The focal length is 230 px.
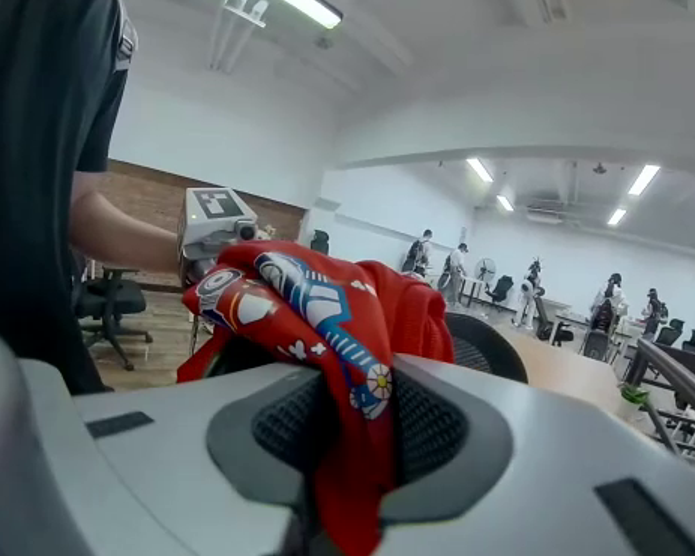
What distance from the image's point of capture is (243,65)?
2.03 meters

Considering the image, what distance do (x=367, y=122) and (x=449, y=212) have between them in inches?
141.63

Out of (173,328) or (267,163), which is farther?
(267,163)

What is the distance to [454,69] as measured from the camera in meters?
1.52

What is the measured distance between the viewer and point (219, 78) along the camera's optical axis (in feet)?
6.48

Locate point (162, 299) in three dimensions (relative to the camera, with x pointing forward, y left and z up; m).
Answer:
(2.454, 2.279, -0.337)

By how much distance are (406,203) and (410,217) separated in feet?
1.08

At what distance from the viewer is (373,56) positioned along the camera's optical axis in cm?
191.9

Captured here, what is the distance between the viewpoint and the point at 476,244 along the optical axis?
5571mm

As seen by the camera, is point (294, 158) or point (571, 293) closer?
point (294, 158)

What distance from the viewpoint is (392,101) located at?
2.14 metres

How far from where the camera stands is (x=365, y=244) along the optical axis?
411.0 cm

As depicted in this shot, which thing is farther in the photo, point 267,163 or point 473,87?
point 267,163

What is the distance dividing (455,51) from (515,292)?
5.59 metres

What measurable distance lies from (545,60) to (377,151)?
74.57 inches

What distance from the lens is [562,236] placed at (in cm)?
411.9

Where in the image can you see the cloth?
[339,370]

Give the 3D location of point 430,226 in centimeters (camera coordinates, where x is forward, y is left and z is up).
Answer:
(492.6, -190.5, 116.9)
